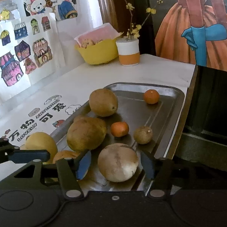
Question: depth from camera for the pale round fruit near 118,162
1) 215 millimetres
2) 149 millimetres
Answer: 2

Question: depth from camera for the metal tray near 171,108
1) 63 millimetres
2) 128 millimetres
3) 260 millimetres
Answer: 3

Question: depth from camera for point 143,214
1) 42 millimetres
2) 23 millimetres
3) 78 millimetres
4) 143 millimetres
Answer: 1

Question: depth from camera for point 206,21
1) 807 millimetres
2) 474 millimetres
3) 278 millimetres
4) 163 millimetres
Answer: 2

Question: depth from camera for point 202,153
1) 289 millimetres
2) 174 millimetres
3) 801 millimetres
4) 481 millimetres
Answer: 3

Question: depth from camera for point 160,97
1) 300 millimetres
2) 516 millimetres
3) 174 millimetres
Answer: 1

